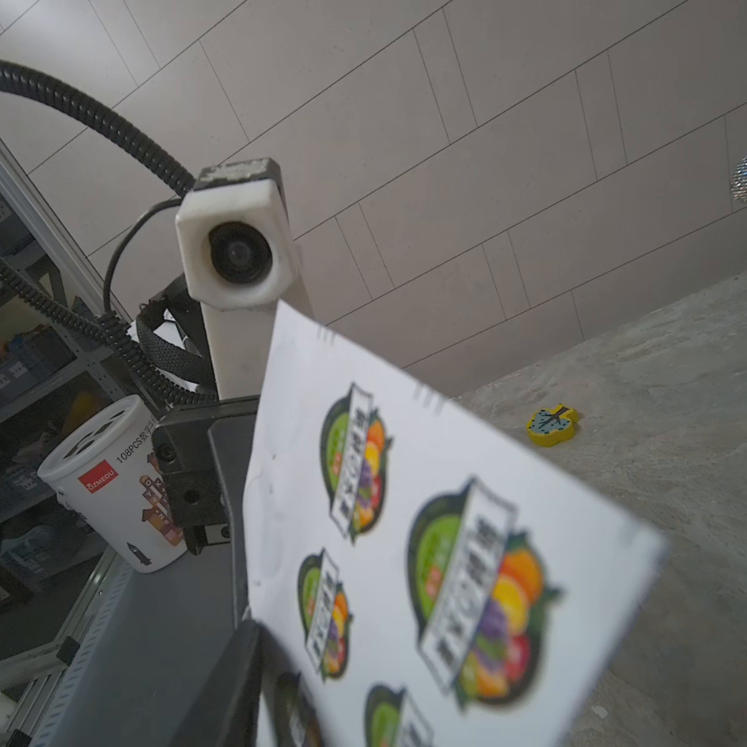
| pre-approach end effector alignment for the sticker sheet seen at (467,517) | 0.016 m right / 0.055 m up |
